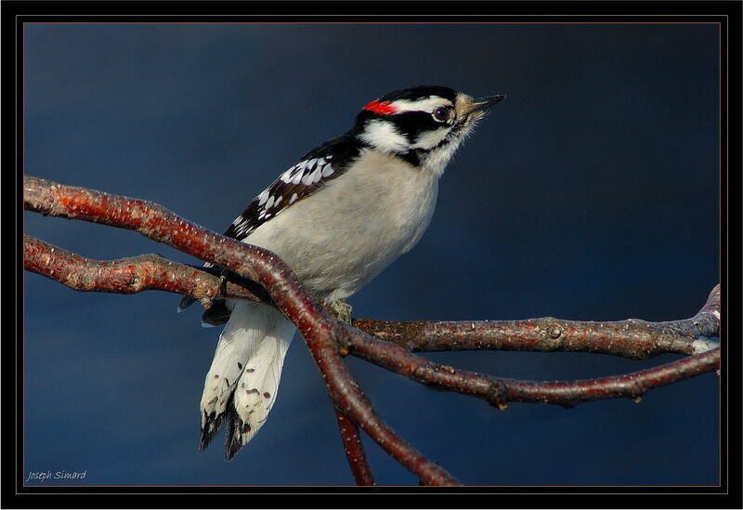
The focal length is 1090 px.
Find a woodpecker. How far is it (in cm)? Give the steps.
Location: (332, 236)
Edges: (201, 448), (440, 88)
Span in pixels = √((440 − 201)² + (448 − 88)²) = 432 px
Actual span ≈ 14.2 cm
Depth = focal length × actual span ÷ span in pixels = 1090 × 14.2 ÷ 432 = 35.8 cm
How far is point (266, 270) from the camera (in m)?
0.262
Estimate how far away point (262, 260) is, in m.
0.263
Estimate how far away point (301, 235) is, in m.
0.345
